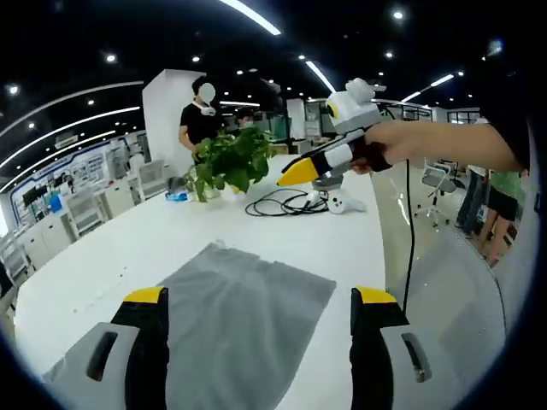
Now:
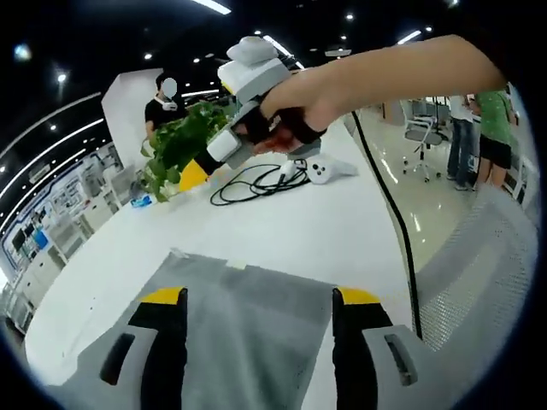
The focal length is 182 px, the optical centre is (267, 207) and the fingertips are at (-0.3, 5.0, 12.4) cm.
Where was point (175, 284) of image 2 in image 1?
[212, 268]
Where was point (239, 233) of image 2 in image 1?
[270, 239]
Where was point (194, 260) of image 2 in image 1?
[231, 252]
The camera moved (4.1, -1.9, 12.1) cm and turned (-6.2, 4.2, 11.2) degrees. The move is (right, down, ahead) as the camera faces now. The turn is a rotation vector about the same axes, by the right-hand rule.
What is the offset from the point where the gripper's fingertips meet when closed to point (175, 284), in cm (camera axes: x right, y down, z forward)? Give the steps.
Match in image 1: (212, 268)
Lens distortion: too large to triangulate
Estimated depth ≈ 27.9 cm
Right of the camera ≈ -16.8 cm
Down from the camera ≈ 14.0 cm
Offset = (right, down, depth) - fingertips = (-16.8, 14.0, 27.9) - (-0.3, 5.0, 12.4) = (-16.5, 9.0, 15.5) cm
Is that point where the fingertips would close? no
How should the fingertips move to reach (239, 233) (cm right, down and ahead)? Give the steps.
Match in image 1: (270, 239)
Lens distortion: small
Corrected for the turn = (270, 239) rotated by (6.2, -4.2, -11.2) degrees = (261, 219)
Disparity in x = 261 - 239 = 22 px
Pixels from centre = 261 - 267 = -6 px
Depth = (focal length · move right - pixels from centre · move ahead) / disparity = (182 · 4.1 - (-6) · 12.1) / 22 = (746.2 - (-72.6)) / 22 = 818.8 / 22 = 37.2 cm
Right of the camera ≈ -5.9 cm
Down from the camera ≈ 5.4 cm
Offset = (right, down, depth) - fingertips = (-5.9, 5.4, 37.2) - (-0.3, 5.0, 12.4) = (-5.6, 0.4, 24.8) cm
Is that point where the fingertips would close? no
